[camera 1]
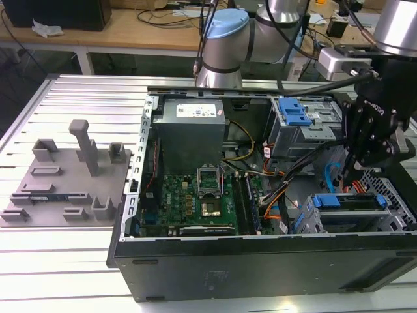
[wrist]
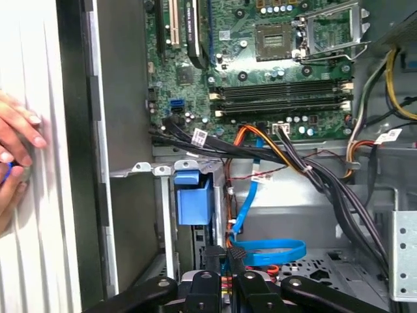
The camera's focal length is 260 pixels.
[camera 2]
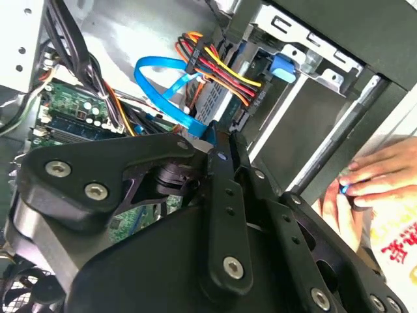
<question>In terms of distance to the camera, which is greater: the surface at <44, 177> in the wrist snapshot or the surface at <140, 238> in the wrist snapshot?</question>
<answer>the surface at <44, 177> in the wrist snapshot</answer>
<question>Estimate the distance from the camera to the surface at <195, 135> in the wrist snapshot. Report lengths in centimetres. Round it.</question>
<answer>approx. 25 centimetres</answer>
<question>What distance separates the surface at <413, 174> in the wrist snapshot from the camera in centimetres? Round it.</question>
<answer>approx. 19 centimetres</answer>
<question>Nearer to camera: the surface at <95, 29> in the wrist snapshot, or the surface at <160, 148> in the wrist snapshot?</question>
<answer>the surface at <95, 29> in the wrist snapshot</answer>
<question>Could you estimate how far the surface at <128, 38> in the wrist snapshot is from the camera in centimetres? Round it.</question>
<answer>approx. 27 centimetres</answer>
